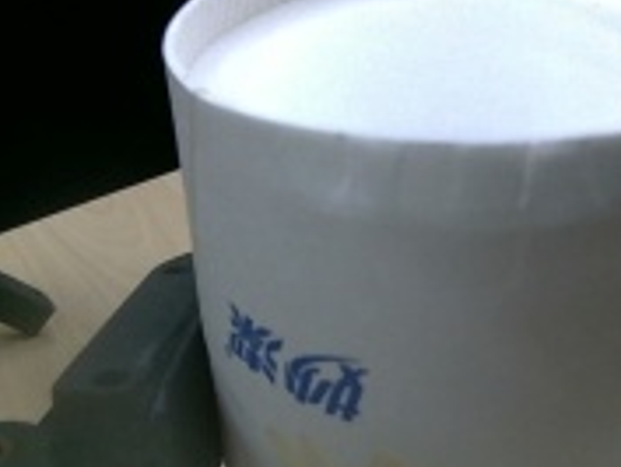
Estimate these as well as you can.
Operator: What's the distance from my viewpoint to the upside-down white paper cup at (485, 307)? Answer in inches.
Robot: 2
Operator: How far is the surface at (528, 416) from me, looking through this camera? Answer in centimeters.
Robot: 6
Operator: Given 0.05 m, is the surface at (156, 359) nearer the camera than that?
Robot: no
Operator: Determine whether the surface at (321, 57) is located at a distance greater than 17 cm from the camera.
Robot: no
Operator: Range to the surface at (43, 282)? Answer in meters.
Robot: 0.45
